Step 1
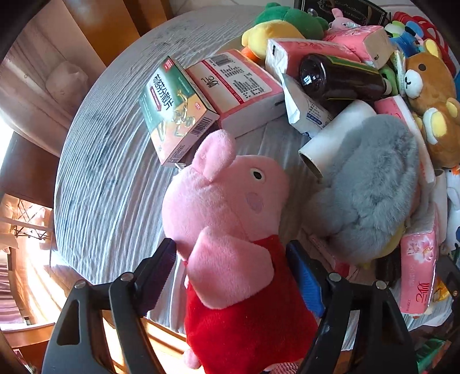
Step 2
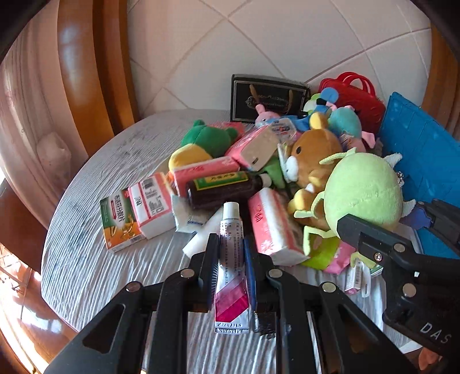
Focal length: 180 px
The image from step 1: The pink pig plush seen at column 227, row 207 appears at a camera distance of 0.111 m.
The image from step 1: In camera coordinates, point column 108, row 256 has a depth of 0.181 m.
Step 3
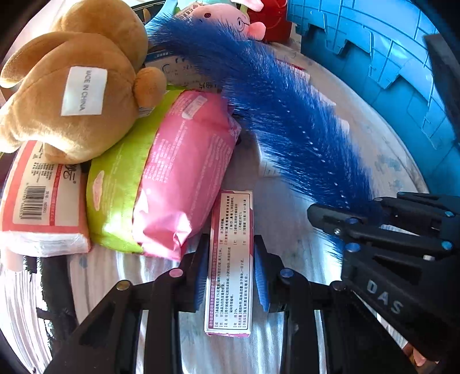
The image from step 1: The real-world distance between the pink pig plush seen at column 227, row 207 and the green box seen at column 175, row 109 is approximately 0.127 m.
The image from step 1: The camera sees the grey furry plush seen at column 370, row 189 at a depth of 0.089 m.
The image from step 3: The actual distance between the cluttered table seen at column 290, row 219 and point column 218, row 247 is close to 0.082 m.
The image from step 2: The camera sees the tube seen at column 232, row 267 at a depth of 0.103 m.
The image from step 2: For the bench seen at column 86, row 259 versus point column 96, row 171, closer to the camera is the bench seen at column 86, row 259.
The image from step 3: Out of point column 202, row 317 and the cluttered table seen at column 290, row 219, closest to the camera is point column 202, row 317.
